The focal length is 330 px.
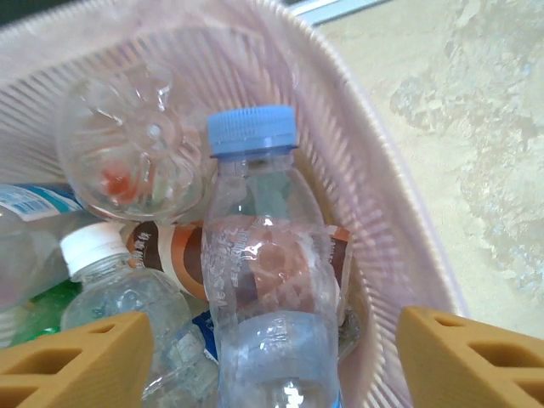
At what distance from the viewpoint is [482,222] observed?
393mm

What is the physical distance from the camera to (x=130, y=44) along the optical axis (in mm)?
152

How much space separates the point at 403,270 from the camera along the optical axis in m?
0.127

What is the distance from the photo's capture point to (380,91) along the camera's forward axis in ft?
1.411

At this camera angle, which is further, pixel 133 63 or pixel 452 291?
pixel 133 63

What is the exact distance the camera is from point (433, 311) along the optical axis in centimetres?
8.5

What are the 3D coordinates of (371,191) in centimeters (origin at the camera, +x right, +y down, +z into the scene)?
(4.0, -0.4, 12.8)

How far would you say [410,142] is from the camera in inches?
16.37

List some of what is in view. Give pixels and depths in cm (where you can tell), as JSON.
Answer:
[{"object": "white-capped bottle", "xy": [106, 272], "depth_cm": 17.0}, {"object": "brown-labelled bottle", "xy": [175, 255], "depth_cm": 19.4}, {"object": "blue-capped bottle", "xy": [268, 280]}, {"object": "pink-lined bin", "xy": [373, 170], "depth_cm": 12.2}]

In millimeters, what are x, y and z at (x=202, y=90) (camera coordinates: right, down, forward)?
(-39, -66, 197)

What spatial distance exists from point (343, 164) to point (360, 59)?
0.356 meters

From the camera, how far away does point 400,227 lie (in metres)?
0.118

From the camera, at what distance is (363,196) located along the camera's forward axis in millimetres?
138

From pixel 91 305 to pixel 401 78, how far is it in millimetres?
431

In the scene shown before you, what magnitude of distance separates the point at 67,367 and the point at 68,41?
0.139m

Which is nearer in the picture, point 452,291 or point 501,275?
point 452,291

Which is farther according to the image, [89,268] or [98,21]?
[89,268]

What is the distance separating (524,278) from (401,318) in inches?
15.40
